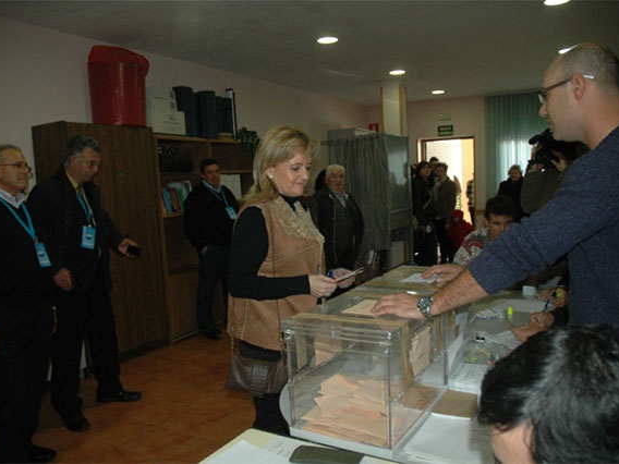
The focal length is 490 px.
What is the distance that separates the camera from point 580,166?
1.22 m

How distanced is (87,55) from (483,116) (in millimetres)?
7149

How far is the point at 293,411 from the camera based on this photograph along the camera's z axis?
1.38 meters

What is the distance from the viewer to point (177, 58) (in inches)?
204

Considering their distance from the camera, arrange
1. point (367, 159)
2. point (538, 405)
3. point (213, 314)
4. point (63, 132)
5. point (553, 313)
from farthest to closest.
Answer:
point (367, 159), point (213, 314), point (63, 132), point (553, 313), point (538, 405)

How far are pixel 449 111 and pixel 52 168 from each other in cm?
754

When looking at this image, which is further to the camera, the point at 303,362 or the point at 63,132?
the point at 63,132

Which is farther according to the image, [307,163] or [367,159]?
[367,159]

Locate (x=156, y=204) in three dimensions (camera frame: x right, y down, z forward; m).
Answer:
(-1.37, -0.25, 4.41)

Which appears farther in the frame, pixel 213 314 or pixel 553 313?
pixel 213 314

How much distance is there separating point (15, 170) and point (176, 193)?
236cm

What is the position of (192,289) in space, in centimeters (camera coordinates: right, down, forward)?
(-115, 56, 482)

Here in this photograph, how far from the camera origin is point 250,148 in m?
5.49

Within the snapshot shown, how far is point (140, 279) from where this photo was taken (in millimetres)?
4235

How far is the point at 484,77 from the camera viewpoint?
738cm

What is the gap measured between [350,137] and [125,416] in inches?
192

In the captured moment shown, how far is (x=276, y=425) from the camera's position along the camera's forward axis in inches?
68.5

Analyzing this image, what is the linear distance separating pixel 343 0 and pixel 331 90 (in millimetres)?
4003

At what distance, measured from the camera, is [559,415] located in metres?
0.59

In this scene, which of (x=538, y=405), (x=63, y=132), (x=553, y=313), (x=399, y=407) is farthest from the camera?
(x=63, y=132)

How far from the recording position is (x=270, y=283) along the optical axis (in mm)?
1741

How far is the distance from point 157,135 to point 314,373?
358 centimetres

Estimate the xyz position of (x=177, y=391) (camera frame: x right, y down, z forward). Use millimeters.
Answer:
(-959, 1155, 3558)
